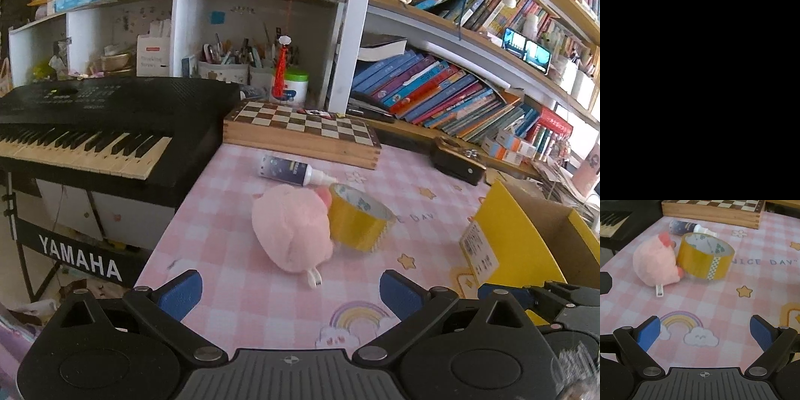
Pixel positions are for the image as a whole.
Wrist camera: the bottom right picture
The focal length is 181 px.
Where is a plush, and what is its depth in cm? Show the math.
Pixel: (657, 263)
Edge pixels: (648, 238), (664, 286)
Span in the image = sqrt((664 - 648)^2 + (286 - 238)^2) = 51 px
Actual span: about 7.6 cm
Depth = focal length * actual span / span in the image = 181 * 7.6 / 51 = 27.0 cm
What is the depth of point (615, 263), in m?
0.35
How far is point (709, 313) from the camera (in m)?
0.25
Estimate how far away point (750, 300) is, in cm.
26.7
